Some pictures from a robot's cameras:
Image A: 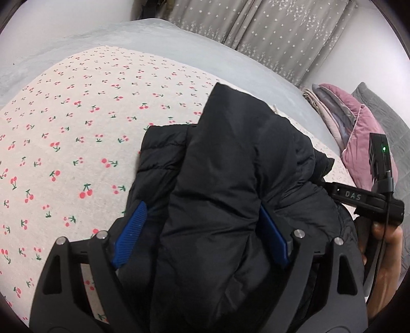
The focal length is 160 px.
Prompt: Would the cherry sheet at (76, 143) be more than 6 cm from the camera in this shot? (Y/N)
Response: Y

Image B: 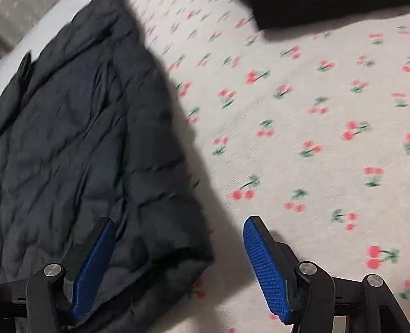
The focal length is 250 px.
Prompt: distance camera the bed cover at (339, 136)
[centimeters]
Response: approximately 13.6 cm

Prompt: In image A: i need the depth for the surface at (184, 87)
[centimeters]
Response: approximately 32.4 cm

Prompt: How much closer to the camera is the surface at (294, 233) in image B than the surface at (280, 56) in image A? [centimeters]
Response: 154.2 cm

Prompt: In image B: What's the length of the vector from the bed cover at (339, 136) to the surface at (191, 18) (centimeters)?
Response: approximately 22.9 cm

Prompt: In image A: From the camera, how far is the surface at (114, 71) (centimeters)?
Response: approximately 27.5 cm

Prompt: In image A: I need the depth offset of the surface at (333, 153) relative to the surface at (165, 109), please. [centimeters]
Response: approximately 26.1 cm

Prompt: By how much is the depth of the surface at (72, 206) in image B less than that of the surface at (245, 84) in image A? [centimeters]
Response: 32.3 cm

